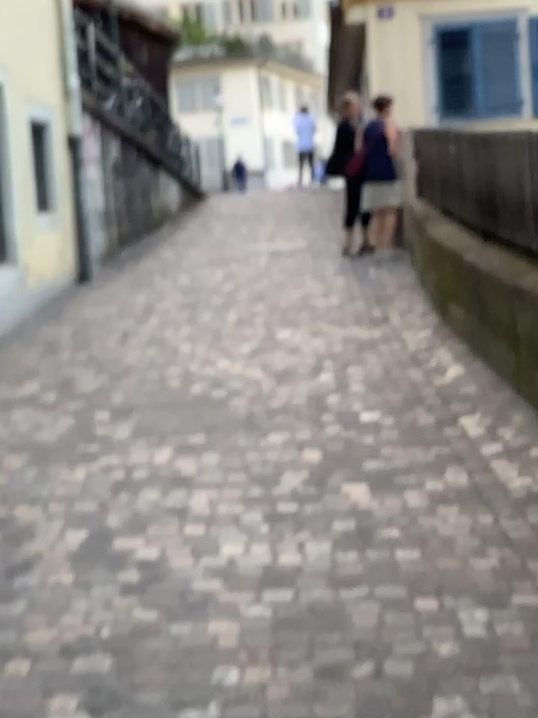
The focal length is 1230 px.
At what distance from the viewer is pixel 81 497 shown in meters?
4.58

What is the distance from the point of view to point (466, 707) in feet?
9.65

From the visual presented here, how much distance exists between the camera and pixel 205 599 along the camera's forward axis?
3611mm

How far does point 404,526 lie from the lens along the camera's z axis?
4.16 m

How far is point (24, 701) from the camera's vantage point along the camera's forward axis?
3.07 metres
